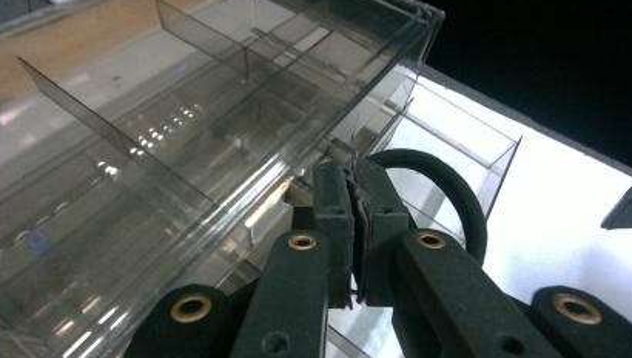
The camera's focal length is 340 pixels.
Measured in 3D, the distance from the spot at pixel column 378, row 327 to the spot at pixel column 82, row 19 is 21 centimeters.
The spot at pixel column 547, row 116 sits 108 centimeters from the camera.
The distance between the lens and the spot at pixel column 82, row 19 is 15 centimeters.
